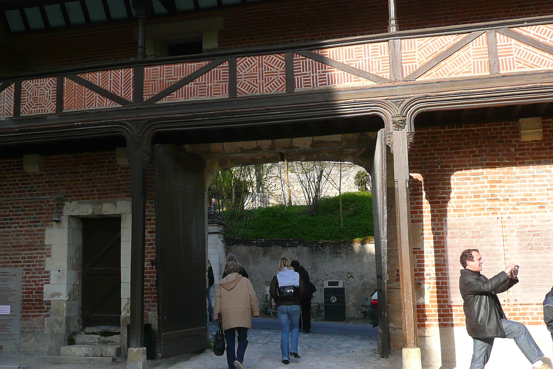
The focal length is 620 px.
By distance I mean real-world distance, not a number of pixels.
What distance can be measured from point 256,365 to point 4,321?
3.48 meters

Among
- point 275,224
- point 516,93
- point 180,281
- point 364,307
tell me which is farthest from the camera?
point 275,224

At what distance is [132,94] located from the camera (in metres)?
8.87

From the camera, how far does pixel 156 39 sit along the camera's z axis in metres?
10.6

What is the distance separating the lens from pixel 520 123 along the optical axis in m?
9.00

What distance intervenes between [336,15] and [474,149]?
2.99 m

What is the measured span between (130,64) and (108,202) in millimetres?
2619

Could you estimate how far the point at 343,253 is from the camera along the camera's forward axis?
1813 centimetres

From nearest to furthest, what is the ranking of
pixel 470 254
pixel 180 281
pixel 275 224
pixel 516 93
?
1. pixel 470 254
2. pixel 516 93
3. pixel 180 281
4. pixel 275 224

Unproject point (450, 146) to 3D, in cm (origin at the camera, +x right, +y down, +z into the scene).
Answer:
(254, -56, 921)

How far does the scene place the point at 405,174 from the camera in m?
7.82

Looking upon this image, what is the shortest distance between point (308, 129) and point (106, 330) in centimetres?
479

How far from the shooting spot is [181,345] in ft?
30.2

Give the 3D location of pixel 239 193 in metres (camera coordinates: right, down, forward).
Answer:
(-1.37, 0.31, 22.77)

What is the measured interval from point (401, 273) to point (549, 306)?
222cm

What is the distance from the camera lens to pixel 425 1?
956 centimetres

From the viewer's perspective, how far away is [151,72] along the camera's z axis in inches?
350

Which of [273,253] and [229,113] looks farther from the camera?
[273,253]

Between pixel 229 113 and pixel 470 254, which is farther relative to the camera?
pixel 229 113

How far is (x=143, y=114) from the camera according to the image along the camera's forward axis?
8723 millimetres

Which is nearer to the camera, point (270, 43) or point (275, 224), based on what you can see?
point (270, 43)

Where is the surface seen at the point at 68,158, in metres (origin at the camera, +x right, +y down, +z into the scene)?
(-3.60, -0.44, 10.63)

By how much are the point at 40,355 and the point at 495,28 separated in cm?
845
